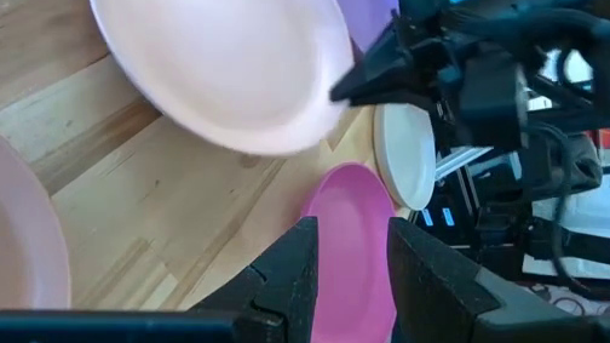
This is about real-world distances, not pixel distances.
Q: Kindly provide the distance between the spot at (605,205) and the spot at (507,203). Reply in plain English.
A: Straight line: 641 millimeters.
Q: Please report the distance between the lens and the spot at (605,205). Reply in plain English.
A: It's roughly 2069 millimeters from the lens.
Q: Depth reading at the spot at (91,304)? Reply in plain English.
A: Close to 209 millimeters.
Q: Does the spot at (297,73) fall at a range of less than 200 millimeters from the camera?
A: no
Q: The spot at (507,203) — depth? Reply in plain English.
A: About 1940 millimeters from the camera.
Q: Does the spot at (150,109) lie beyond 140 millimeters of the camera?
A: yes
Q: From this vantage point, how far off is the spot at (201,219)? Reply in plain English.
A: The spot at (201,219) sits about 271 millimeters away.
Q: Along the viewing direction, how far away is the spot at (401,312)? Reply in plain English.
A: Depth: 92 millimeters.
